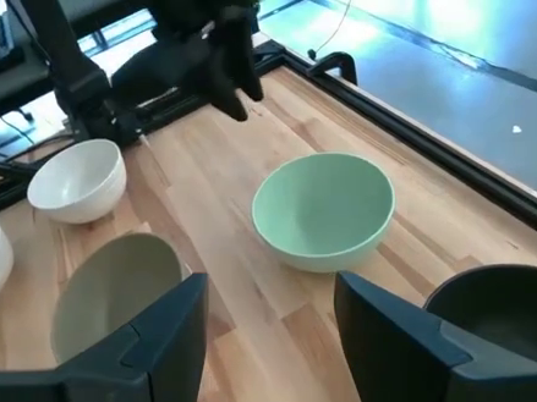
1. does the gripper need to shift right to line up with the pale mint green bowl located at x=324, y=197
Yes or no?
yes
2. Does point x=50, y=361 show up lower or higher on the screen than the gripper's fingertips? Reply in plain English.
Point x=50, y=361 is lower in the shot.
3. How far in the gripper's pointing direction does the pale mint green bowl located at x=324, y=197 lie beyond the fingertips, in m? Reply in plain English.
That'd be 0.374 metres.
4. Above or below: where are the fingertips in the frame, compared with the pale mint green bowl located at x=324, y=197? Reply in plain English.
The fingertips appear below the pale mint green bowl located at x=324, y=197 in the frame.
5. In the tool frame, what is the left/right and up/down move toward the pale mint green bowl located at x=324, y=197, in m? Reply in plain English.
The gripper should go 0.095 metres right and 0.090 metres down.
